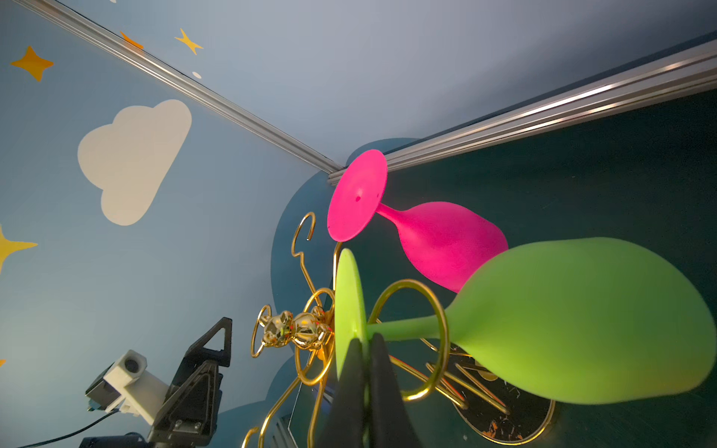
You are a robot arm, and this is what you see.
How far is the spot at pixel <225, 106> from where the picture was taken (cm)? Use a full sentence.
From the viewpoint of this photo, the spot at pixel <225, 106> is 68.9 cm away.
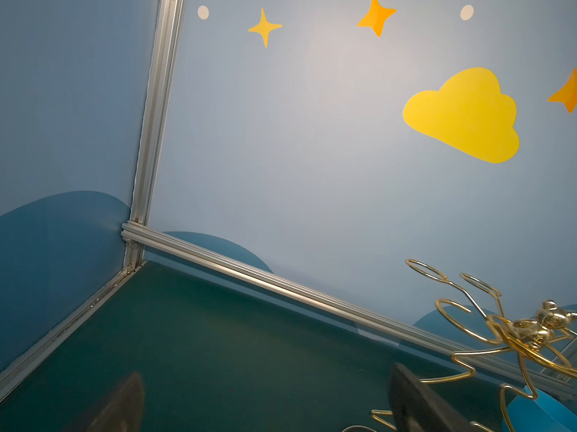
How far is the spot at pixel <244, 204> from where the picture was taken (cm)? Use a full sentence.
From the viewpoint of this photo, the spot at pixel <244, 204> is 57.0 cm away.
